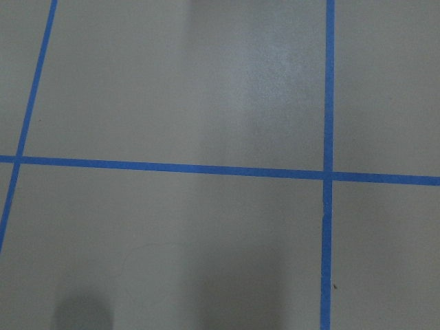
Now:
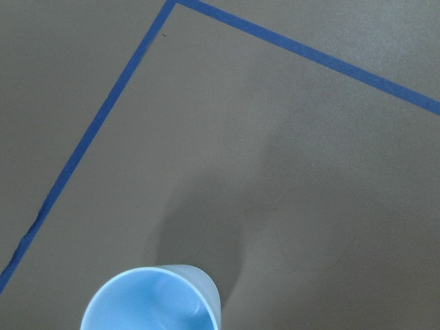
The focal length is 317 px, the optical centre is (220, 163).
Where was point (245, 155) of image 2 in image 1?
[92, 247]
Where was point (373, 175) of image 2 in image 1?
[171, 227]
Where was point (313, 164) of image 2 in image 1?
[134, 235]
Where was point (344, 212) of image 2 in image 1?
[161, 258]
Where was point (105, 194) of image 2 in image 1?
[13, 311]
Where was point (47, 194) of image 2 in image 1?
out of view
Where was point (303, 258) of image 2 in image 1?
[147, 299]
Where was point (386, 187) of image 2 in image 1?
[180, 231]
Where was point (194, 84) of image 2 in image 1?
[47, 214]
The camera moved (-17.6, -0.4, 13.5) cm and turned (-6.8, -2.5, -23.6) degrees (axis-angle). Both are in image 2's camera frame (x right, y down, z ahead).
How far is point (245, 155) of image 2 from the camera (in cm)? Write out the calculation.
Match in image 1: (92, 247)
Lens distortion: small
Without the rotation = (92, 247) rotated by (6.8, 2.5, 23.6) degrees = (95, 155)
Shift in x = 95 − 245 = -150 px
Pixels from centre = 95 − 220 = -125 px
Depth = (focal length × move right − pixels from centre × move ahead) ÷ shift = (317 × (-17.6) − (-125) × 13.5) ÷ (-150) = (-5579.2 − (-1687.5)) ÷ (-150) = -3891.7 ÷ (-150) = 25.9 cm
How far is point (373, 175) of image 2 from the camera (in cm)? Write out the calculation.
Match in image 1: (171, 227)
Lens distortion: small
Without the rotation = (171, 227) rotated by (6.8, 2.5, 23.6) degrees = (172, 168)
Shift in x = 172 − 373 = -201 px
Pixels from centre = 172 − 220 = -48 px
Depth = (focal length × move right − pixels from centre × move ahead) ÷ shift = (317 × (-17.6) − (-48) × 13.5) ÷ (-201) = (-5579.2 − (-648)) ÷ (-201) = -4931.2 ÷ (-201) = 24.5 cm
